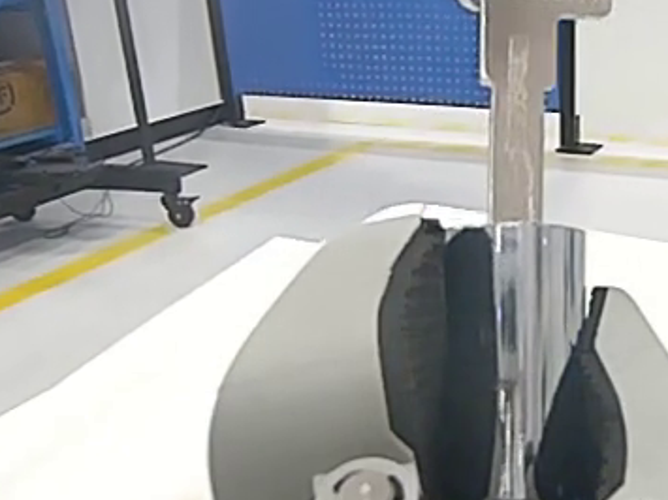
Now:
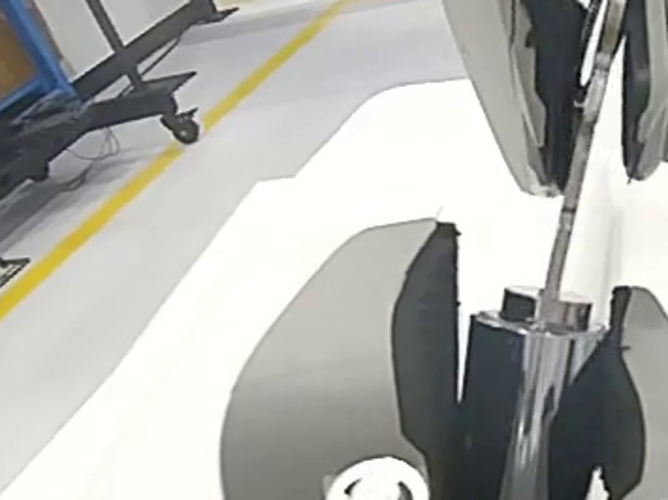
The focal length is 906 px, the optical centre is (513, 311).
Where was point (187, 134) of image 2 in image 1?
[181, 218]
